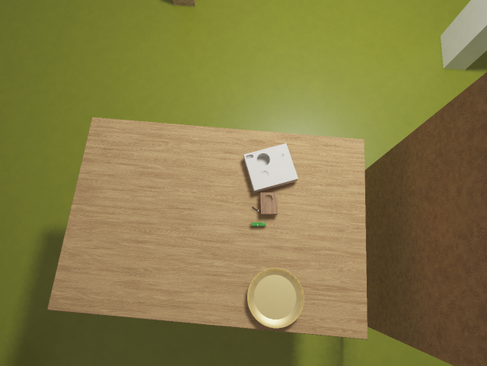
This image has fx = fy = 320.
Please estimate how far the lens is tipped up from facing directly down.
15°.
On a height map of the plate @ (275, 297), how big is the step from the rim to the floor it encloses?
2 cm.
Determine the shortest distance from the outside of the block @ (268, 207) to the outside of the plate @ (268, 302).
19 cm.
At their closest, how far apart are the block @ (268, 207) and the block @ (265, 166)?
1 cm.
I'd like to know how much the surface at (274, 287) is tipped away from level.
0°.
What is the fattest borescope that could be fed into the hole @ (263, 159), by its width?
5 cm.
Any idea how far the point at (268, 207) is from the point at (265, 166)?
15 cm.
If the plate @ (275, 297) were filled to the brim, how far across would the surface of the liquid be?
19 cm.
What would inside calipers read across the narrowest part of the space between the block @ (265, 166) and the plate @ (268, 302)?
28 cm.
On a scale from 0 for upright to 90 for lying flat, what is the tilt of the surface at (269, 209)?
90°.
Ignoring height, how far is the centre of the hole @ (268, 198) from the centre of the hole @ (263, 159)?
15 cm.
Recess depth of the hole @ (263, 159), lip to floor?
3 cm.
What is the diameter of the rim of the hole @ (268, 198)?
3 cm.
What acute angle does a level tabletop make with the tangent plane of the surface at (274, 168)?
0°.
